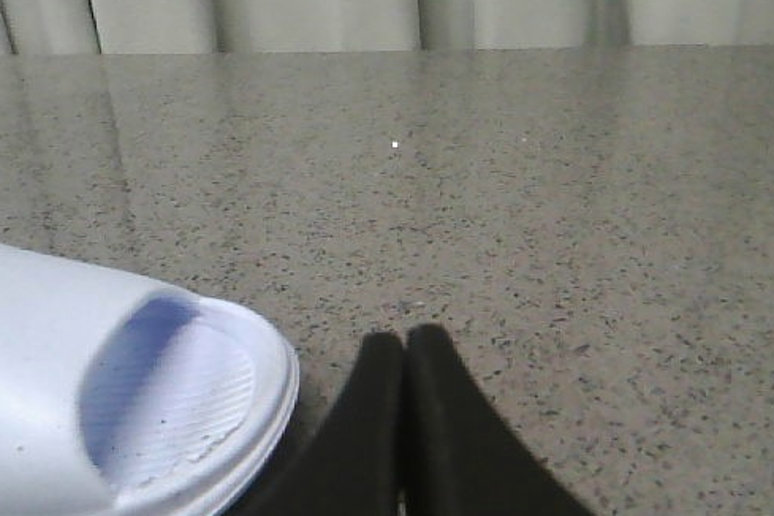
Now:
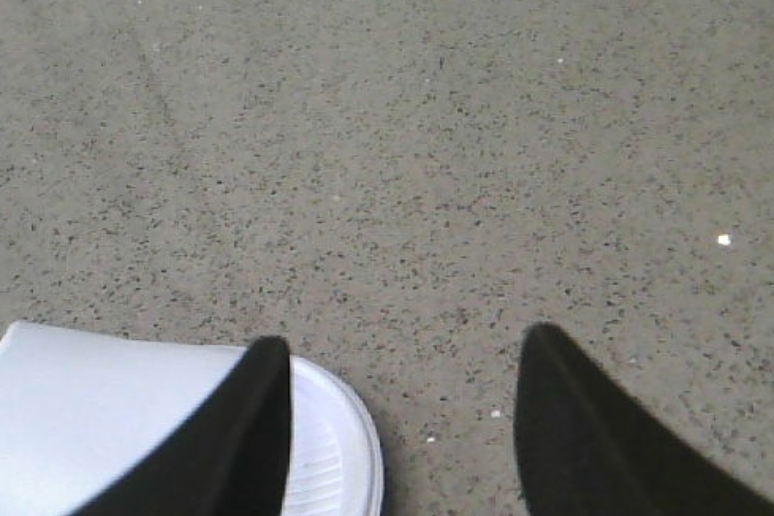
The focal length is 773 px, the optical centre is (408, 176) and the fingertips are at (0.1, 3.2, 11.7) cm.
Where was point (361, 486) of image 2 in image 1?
[269, 395]
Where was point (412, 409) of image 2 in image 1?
[339, 376]
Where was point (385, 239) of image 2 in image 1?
[334, 248]
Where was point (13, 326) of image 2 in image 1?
out of view
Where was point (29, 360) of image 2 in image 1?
out of view
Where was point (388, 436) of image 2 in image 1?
[308, 397]
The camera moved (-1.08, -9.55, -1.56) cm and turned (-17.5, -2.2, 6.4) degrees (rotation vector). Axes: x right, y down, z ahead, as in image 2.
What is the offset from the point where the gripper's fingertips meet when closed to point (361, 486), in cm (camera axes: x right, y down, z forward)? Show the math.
In image 1: (269, 395)
Lens distortion: small
Without the rotation = (269, 395) rotated by (17.5, 2.2, -6.4) degrees = (316, 165)
Parallax in y = 165 - 486 = -321 px
Pixels from centre = 165 - 176 = -11 px
Depth = (focal length * move down - pixels from centre * move ahead) / parallax = (773 * (-9.55) - (-11) * (-1.56)) / (-321) = (-7382.15 - 17.16) / (-321) = -7399.31 / (-321) = 23.1 cm
Right of the camera = (x - centre x) * depth / focal length = (361 - 408) * 23.1 / 773 = -1.4 cm
Down from the camera = (y - centre y) * depth / focal length = (486 - 176) * 23.1 / 773 = 9.3 cm
Offset = (right, down, depth) - fingertips = (-1.4, 9.3, 23.1) - (0.1, 3.2, 11.7) = (-1.5, 6.1, 11.4) cm
Would the fingertips close on that exact spot? no
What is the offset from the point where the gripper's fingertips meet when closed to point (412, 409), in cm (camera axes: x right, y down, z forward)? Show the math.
In image 1: (339, 376)
Lens distortion: small
Without the rotation = (339, 376) rotated by (17.5, 2.2, -6.4) degrees = (380, 140)
Parallax in y = 140 - 409 = -269 px
Pixels from centre = 140 - 176 = -36 px
Depth = (focal length * move down - pixels from centre * move ahead) / parallax = (773 * (-9.55) - (-36) * (-1.56)) / (-269) = (-7382.15 - 56.16) / (-269) = -7438.31 / (-269) = 27.7 cm
Right of the camera = (x - centre x) * depth / focal length = (412 - 408) * 27.7 / 773 = 0.1 cm
Down from the camera = (y - centre y) * depth / focal length = (409 - 176) * 27.7 / 773 = 8.3 cm
Offset = (right, down, depth) - fingertips = (0.1, 8.3, 27.7) - (0.1, 3.2, 11.7) = (0.0, 5.1, 16.0) cm
Would the fingertips close on that exact spot? no
